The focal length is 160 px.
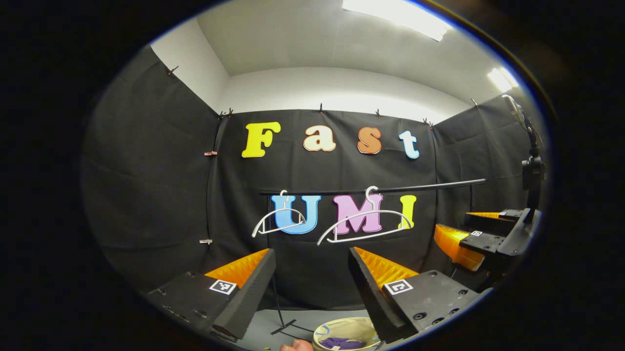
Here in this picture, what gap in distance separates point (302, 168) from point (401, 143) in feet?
2.704

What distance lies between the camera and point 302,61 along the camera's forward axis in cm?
145.9

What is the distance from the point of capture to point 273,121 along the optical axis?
1071 mm

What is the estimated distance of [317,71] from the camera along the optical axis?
150.8 cm

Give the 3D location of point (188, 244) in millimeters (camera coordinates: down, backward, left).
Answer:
(472, -658, 774)

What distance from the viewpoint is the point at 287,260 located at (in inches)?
34.51

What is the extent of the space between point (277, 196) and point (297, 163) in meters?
0.286

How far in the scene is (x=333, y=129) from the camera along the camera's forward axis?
108.5 cm

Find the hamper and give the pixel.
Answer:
(324,330)

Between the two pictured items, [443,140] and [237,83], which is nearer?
[443,140]

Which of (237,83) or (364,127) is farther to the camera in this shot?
(237,83)

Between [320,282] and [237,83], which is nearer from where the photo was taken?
[320,282]

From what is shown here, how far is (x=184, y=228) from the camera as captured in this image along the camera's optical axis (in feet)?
2.170

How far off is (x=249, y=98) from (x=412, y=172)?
5.849ft

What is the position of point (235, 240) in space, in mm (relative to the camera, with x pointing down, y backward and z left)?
(501, -924, 542)

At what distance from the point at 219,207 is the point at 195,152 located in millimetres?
468

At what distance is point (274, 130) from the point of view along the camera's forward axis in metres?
1.056

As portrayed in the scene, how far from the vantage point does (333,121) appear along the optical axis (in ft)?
3.596
